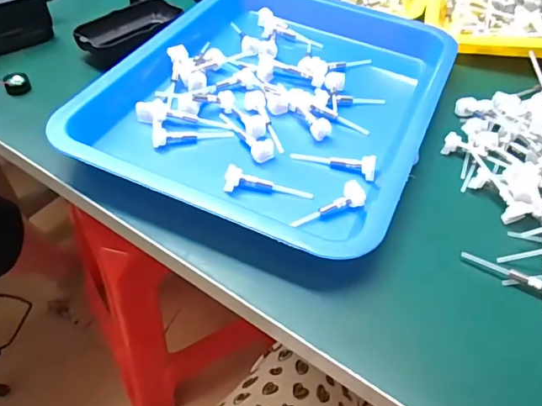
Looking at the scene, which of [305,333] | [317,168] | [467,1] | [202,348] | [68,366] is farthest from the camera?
[68,366]

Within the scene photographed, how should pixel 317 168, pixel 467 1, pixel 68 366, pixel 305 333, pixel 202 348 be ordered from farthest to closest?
pixel 68 366 → pixel 202 348 → pixel 467 1 → pixel 317 168 → pixel 305 333

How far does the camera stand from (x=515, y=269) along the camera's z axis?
32.3 centimetres

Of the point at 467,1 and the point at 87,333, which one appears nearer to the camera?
the point at 467,1

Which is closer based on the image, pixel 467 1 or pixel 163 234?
pixel 163 234

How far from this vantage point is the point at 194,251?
32.0 centimetres

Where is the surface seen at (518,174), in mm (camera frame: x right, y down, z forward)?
(195, -22, 366)

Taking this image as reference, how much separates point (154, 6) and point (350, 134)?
275 millimetres

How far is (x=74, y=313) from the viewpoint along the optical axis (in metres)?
1.12

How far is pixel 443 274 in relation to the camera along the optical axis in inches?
12.68

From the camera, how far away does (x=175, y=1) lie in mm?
565

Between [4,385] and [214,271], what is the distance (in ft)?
3.04

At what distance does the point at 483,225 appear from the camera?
35.3 centimetres

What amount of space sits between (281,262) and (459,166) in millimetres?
181

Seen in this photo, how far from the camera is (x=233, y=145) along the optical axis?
1.288 feet

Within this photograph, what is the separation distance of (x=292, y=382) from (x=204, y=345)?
395 millimetres

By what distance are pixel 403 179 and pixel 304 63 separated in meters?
0.18

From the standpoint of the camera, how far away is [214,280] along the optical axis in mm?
301

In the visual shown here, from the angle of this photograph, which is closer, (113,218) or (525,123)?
(113,218)

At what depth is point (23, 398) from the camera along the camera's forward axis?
39.26 inches

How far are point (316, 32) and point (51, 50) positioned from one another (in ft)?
0.91

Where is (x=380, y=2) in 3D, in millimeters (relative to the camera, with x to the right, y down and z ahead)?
(128, -233, 547)

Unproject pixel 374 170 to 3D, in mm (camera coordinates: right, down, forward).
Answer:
(82, -26, 370)
